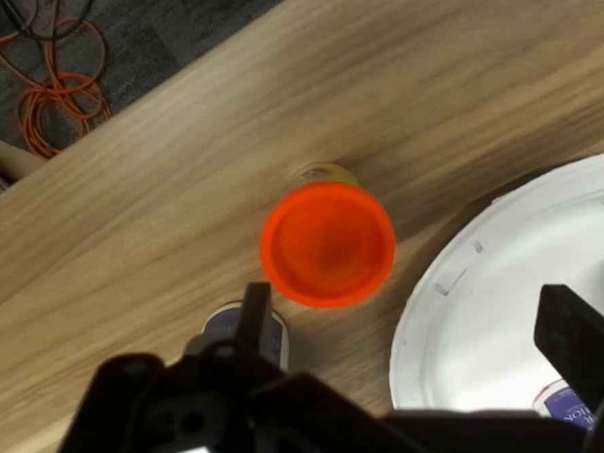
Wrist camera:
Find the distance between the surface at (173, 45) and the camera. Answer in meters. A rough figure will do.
Approximately 1.22 m.
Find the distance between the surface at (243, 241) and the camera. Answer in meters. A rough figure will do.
Approximately 0.24 m.
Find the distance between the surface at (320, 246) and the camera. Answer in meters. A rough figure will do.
Approximately 0.19 m.
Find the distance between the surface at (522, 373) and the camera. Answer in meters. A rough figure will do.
Approximately 0.27 m.
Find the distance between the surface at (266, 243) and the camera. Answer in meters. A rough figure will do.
Approximately 0.19 m.
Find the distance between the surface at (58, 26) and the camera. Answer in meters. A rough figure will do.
Approximately 1.21 m.
